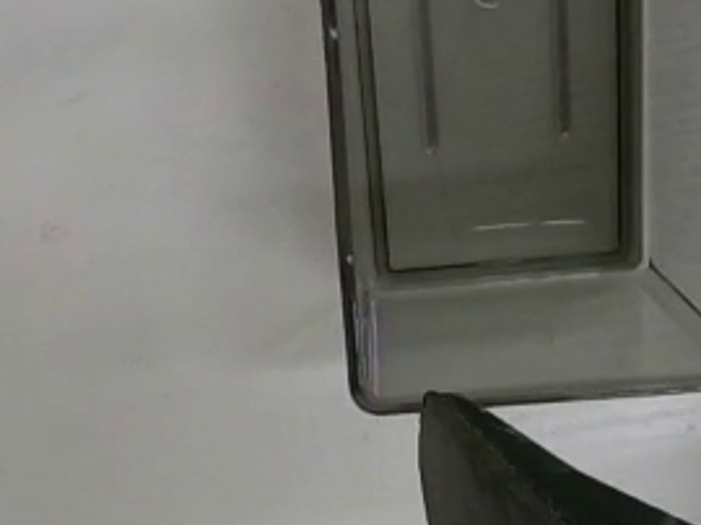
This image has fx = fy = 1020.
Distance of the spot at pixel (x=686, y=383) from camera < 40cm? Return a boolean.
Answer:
True
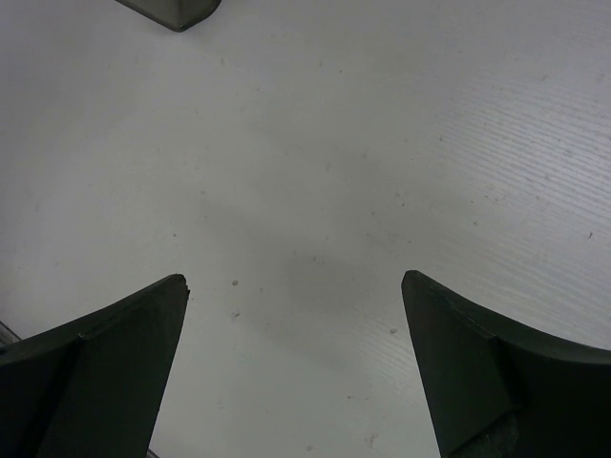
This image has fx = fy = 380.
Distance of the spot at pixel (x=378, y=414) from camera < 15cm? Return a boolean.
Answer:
False
